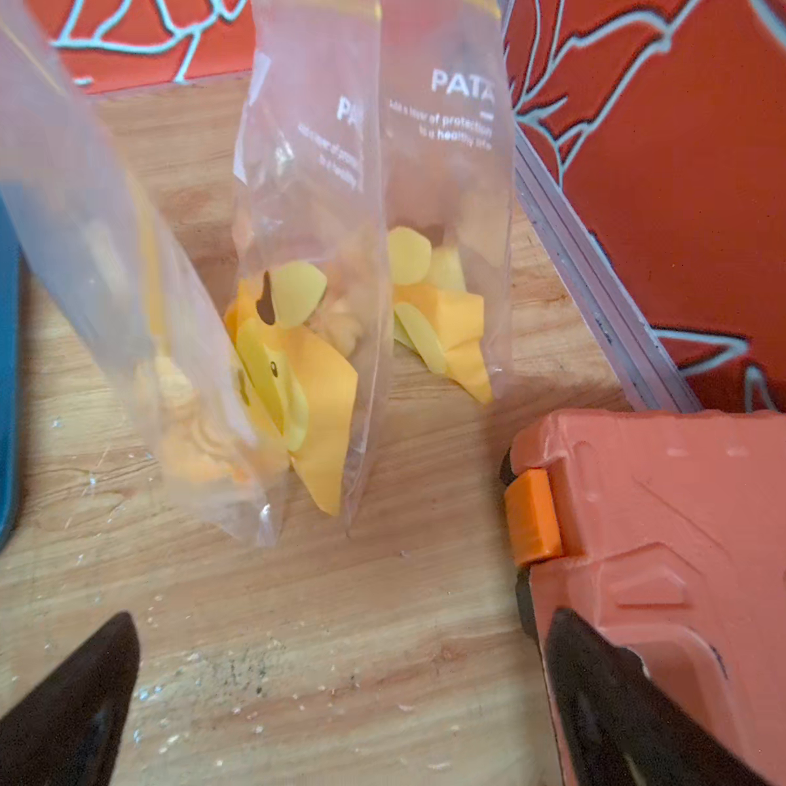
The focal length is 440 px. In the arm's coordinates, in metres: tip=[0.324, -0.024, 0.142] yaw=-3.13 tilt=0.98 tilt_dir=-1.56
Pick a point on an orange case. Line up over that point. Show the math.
Orange case: at (785, 578)
Going straight down, the gripper lands at: (349, 644)
Error right in the image ≈ 0.167 m
Error up in the image ≈ 0.020 m
Image right, in the arm's axes = (cos(yaw), sin(yaw)) = (cos(-3.13), sin(-3.13)) = (-1.000, -0.012)
Image up, in the arm's axes = (-sin(yaw), cos(yaw)) = (0.012, -1.000)
Move = error right · image right + error up · image up = 0.167 · (-1.000, -0.012) + 0.020 · (0.012, -1.000) = (-0.167, -0.022) m
Target = tip + move = (0.324, -0.024) + (-0.167, -0.022) = (0.157, -0.046) m
Distance to move = √((-0.167)² + (-0.022)²) = 0.168 m
Lined up to begin with (within 0.02 m)? 0.168 ≥ 0.02, so no
